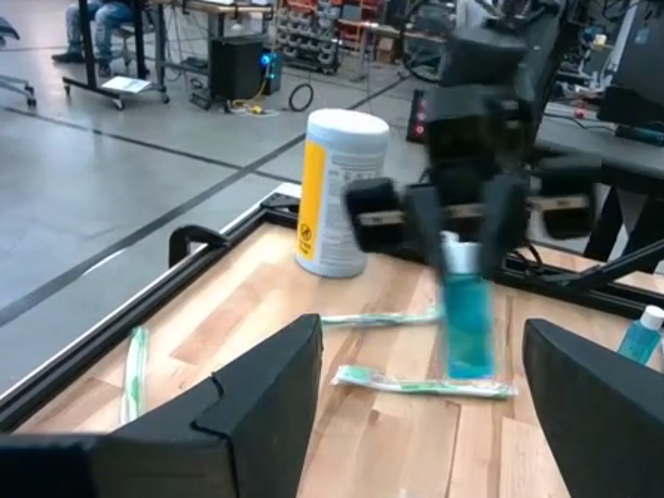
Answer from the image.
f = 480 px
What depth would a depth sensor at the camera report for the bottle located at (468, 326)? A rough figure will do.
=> It's about 12 inches away.
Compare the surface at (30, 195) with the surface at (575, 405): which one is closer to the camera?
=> That would be the surface at (575, 405).
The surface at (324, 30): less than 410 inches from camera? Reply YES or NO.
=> YES
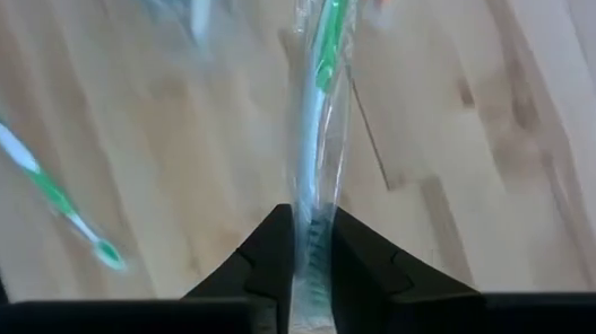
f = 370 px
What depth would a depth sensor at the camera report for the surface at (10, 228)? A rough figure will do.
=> It's about 13 inches away.
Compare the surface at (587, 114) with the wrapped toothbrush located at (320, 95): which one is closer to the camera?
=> That would be the wrapped toothbrush located at (320, 95).
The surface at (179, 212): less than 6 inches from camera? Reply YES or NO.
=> NO
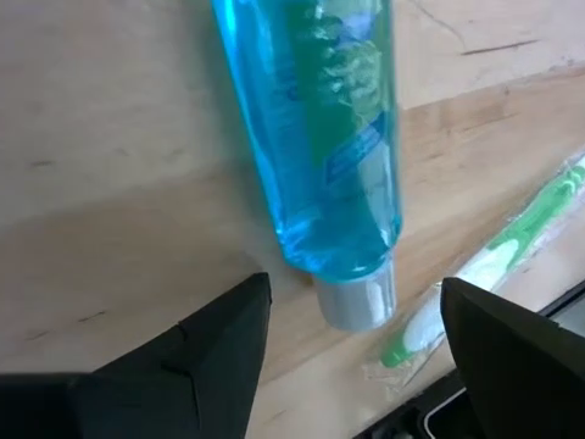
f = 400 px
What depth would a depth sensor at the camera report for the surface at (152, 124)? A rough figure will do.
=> It's about 3 inches away.
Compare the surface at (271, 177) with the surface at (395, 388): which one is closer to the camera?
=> That would be the surface at (271, 177).
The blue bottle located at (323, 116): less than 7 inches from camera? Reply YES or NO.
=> YES
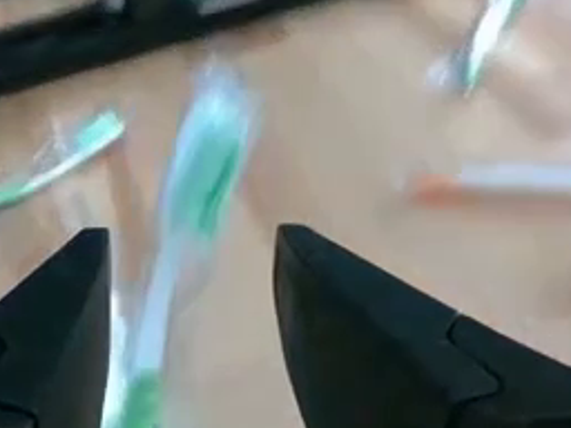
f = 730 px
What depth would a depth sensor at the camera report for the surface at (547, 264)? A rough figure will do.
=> It's about 13 inches away.
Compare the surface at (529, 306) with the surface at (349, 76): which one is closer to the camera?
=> That would be the surface at (529, 306).
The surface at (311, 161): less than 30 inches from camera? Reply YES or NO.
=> YES
